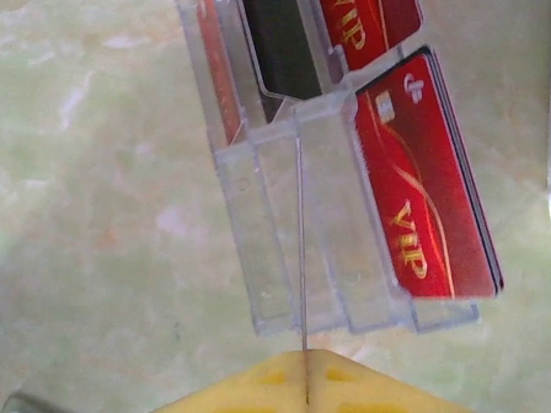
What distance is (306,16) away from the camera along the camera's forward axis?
21.1 centimetres

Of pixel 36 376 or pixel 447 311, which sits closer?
pixel 447 311

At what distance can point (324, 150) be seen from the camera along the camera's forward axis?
0.898ft

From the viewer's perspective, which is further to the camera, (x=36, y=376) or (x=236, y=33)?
(x=36, y=376)

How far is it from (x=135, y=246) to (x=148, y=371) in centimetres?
7.4

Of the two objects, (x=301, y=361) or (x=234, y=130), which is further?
(x=234, y=130)

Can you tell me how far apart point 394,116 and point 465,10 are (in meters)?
0.135

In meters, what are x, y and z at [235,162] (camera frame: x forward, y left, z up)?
(0.284, 0.023, 0.026)

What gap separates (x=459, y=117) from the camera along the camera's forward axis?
0.266 metres

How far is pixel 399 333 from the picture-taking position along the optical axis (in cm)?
26.7

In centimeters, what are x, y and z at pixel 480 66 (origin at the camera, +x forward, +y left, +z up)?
(26.4, -11.7, 8.0)

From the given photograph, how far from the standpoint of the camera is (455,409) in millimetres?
68

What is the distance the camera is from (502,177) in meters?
0.261

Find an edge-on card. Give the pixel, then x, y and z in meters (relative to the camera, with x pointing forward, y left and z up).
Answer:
[303,248], at (0.274, -0.016, -0.024)

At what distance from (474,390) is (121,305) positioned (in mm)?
208

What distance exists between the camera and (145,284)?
0.291 meters

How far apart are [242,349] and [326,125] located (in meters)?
0.138

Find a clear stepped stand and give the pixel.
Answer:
[271, 237]

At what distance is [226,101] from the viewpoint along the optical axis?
0.283m
